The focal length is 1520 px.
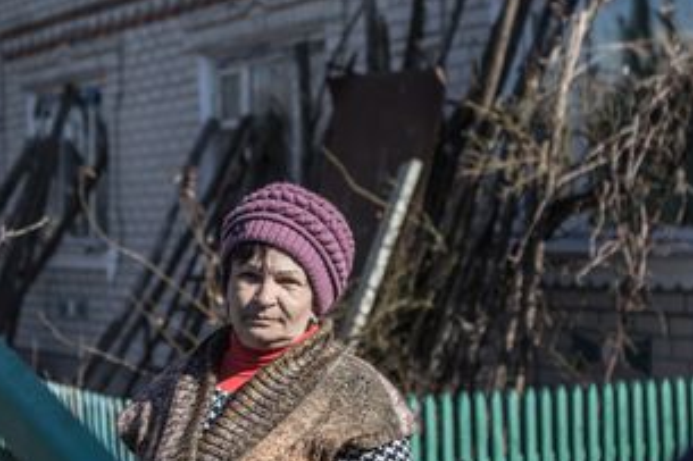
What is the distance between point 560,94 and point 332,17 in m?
3.37

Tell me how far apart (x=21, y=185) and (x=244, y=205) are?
11543 millimetres

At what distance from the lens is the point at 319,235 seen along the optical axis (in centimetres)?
316

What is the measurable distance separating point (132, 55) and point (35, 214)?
1.54m

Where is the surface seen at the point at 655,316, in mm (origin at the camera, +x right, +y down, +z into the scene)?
(1534, 431, 7617)

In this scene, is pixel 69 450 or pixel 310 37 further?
pixel 310 37

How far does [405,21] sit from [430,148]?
82.8 inches

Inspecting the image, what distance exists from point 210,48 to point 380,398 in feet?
28.5

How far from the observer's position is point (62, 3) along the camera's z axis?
44.1 ft

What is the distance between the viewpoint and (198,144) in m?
10.5

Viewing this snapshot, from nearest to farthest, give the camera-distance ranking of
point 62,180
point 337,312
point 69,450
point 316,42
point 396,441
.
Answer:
1. point 69,450
2. point 396,441
3. point 337,312
4. point 316,42
5. point 62,180

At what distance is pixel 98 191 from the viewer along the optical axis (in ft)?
41.7

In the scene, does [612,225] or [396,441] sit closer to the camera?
[396,441]

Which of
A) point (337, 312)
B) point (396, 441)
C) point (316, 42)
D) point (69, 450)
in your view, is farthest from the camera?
point (316, 42)

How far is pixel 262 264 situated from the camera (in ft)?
10.1

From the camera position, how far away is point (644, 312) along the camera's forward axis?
7642mm

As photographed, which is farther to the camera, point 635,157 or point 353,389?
point 635,157

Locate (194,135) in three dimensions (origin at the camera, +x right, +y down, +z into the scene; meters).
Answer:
(-1.15, -0.72, 11.44)

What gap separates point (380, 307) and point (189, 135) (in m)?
5.13

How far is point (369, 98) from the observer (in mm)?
8048

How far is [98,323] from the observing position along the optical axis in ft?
40.9

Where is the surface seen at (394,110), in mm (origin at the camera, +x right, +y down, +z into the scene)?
(241, -613, 7774)

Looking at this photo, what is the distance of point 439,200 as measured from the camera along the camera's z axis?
7418mm
